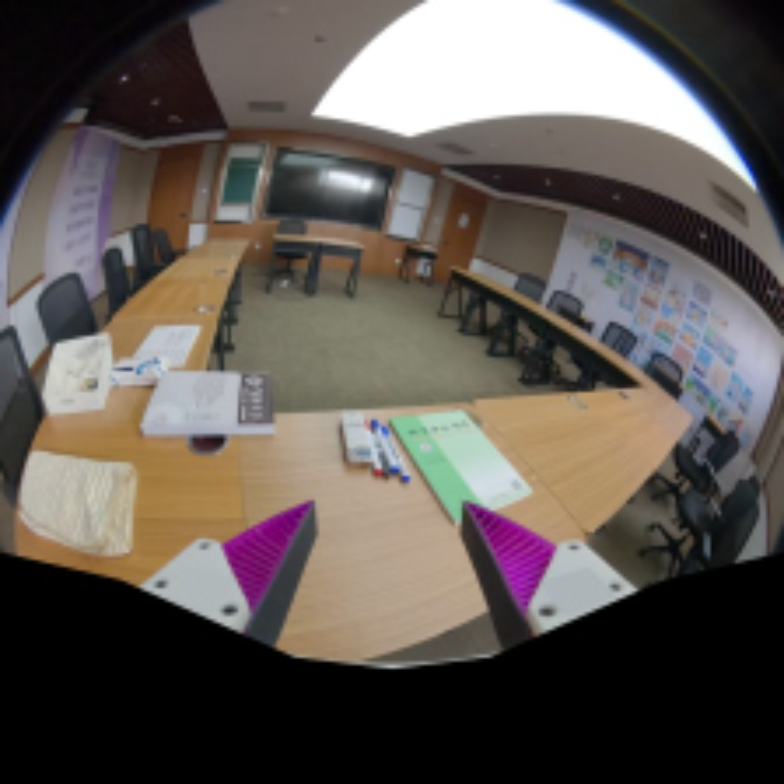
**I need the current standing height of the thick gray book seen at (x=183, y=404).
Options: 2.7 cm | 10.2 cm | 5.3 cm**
2.7 cm

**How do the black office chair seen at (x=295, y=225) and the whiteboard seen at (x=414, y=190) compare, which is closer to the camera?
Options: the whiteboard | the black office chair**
the black office chair

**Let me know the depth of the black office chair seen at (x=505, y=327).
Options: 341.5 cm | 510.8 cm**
341.5 cm

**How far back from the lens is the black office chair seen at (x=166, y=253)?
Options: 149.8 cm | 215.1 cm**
215.1 cm

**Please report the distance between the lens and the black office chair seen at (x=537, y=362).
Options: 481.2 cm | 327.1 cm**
327.1 cm

